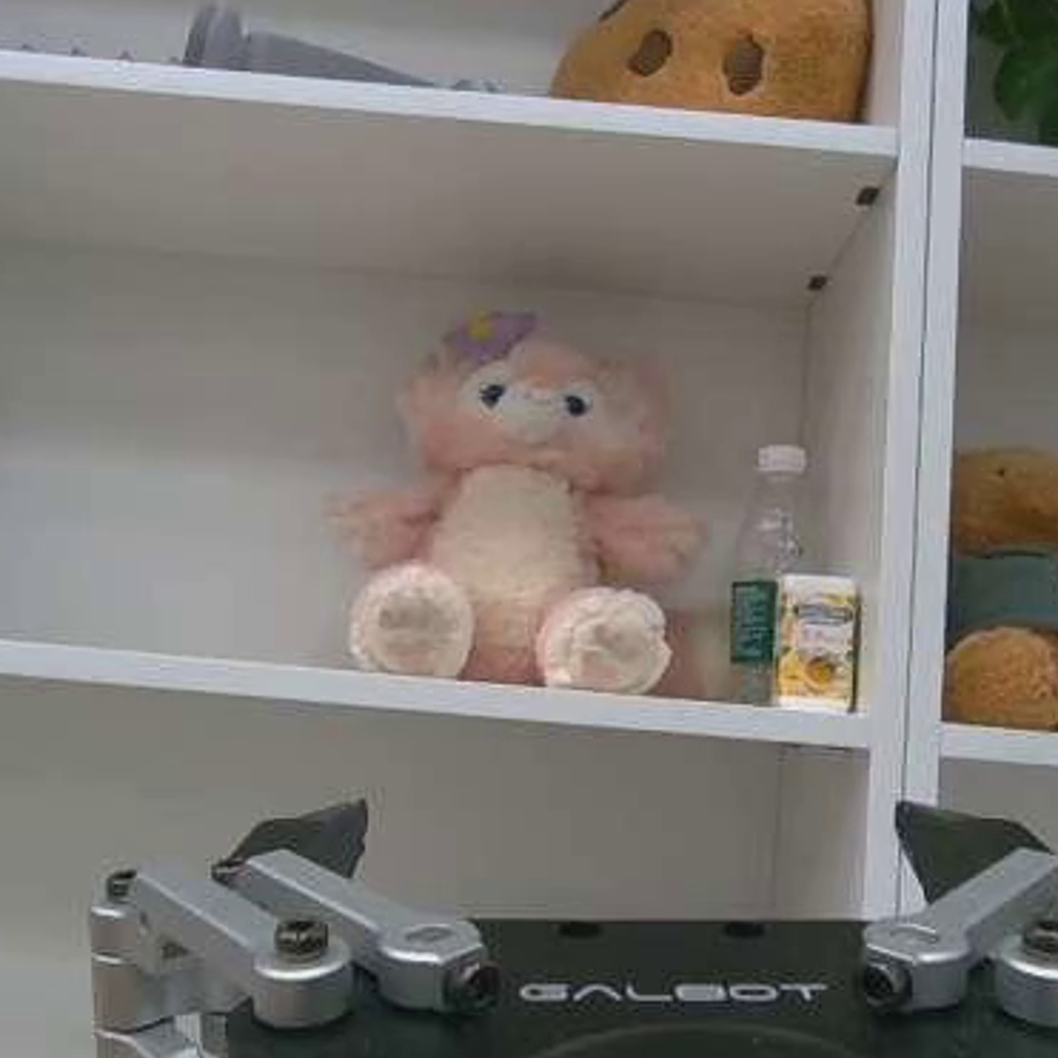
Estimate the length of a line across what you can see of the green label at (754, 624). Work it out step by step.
Real size ≈ 5.4 cm
Edge pixels: (754, 580), (754, 663)
Size in the image = 663 − 580 = 83 px
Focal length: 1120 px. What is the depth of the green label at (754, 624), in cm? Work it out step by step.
Distance = focal length × real size / size in the image = 1120 × 5.4 / 83 = 72.9 cm
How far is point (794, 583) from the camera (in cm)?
64.9
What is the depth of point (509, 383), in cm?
75.2
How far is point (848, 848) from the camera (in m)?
0.630
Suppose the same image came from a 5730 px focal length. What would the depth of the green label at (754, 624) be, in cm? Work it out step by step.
Distance = focal length × real size / size in the image = 5730 × 5.4 / 83 = 372.8 cm
